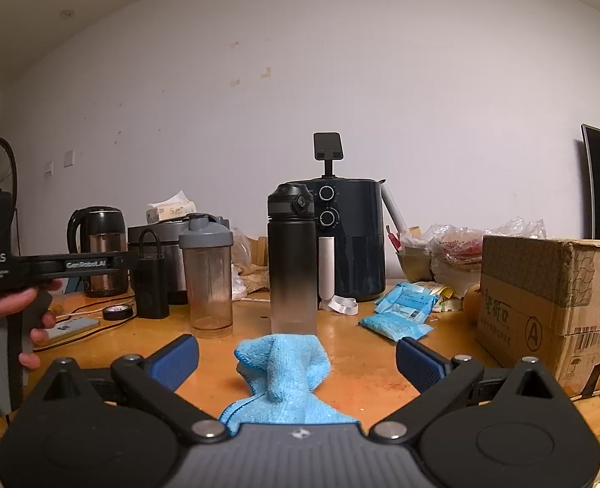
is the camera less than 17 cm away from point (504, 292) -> no
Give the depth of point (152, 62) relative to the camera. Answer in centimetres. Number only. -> 122.6
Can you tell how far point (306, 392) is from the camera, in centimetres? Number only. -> 23.0
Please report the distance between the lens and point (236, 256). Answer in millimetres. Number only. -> 915
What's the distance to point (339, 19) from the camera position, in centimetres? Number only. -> 106.6
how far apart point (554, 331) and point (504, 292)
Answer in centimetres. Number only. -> 12.9
